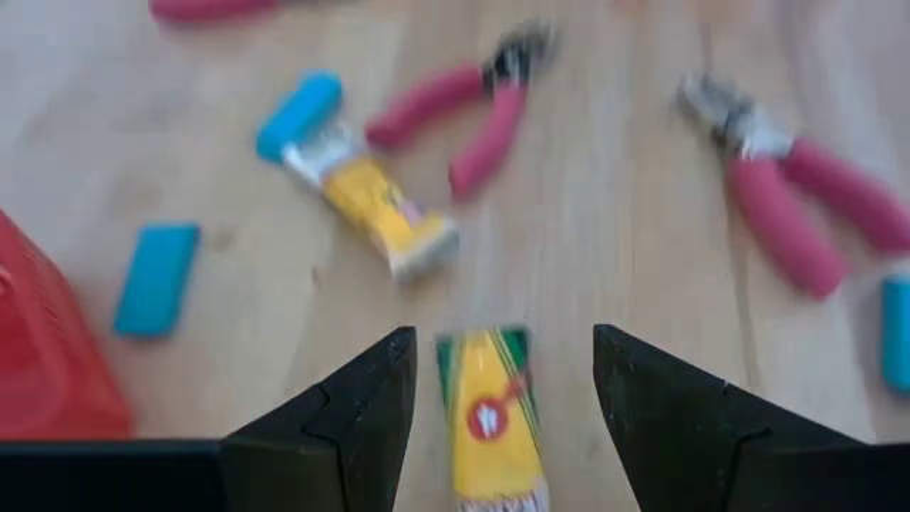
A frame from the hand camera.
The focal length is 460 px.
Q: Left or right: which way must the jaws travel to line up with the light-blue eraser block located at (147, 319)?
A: The answer is left.
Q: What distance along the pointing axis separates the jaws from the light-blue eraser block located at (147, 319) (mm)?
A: 68 mm forward.
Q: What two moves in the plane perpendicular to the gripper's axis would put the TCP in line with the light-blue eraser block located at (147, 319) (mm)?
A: Move 136 mm left and 29 mm down.
